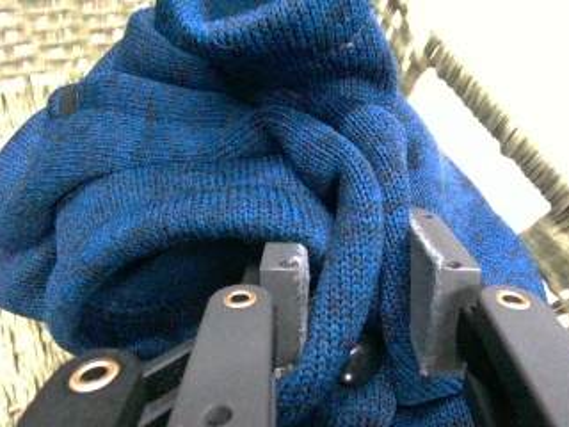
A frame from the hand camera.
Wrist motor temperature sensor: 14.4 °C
[request] how far away is the spot at pixel column 560, row 40 from the camera in this shot
[cm] Format: JSON
[reply] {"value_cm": 36.8}
[request] Can you tell how far the spot at pixel column 120, row 285 is from the camera in cm? Format: JSON
[reply] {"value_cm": 9.6}
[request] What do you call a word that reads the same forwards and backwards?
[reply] A palindrome
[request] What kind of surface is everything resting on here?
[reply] It looks like a pale, coarsely woven surface, a bit like a straw mat.
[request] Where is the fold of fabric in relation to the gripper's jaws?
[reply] A fold of the fabric is between the two jaws of the gripper.
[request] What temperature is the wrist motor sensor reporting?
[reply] The wrist motor sensor reports 14.4 °C.
[request] Camera-to-blue knit near column 210, row 169 range in cm? Format: JSON
[reply] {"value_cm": 9.9}
[request] Report the depth value at the spot at pixel column 376, row 257. [cm] Format: JSON
[reply] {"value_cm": 8.5}
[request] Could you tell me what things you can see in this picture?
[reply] I can see a crumpled blue knitted fabric, a gripper's dark jaws, a woven surface and a pale patch off to the side.
